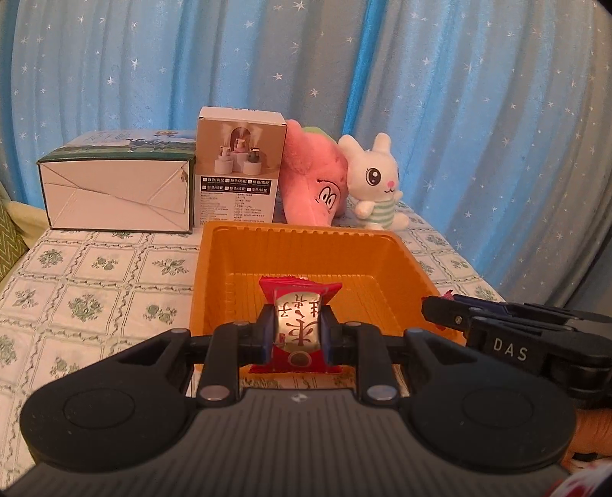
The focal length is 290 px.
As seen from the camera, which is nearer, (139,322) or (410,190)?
(139,322)

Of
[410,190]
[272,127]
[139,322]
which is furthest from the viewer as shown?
[410,190]

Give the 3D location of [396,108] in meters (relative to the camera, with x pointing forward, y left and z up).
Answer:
(0.597, -0.231, 0.318)

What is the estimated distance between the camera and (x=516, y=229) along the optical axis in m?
0.851

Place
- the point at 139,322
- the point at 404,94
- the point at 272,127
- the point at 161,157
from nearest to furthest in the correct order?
the point at 139,322, the point at 161,157, the point at 272,127, the point at 404,94

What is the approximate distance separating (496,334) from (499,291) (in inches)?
46.98

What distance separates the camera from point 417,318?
1.061 feet

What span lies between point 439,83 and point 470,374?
784 mm

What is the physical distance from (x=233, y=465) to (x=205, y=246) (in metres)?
0.290

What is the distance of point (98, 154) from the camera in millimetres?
343

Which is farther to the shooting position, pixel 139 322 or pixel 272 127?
pixel 272 127

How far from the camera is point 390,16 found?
473 mm

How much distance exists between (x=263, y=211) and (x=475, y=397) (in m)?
0.443

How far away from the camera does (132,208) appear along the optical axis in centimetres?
39.1

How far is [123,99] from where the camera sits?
23.70 inches

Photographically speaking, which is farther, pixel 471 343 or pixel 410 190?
pixel 410 190

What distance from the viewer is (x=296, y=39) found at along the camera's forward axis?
546mm

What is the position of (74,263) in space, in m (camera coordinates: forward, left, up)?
(0.319, 0.325, -0.032)

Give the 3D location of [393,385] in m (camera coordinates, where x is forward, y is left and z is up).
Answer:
(0.062, -0.024, -0.036)

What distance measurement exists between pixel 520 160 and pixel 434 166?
0.295 metres

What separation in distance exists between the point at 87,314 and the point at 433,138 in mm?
854

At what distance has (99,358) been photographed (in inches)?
8.98

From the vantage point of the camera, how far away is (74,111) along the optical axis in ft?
2.013
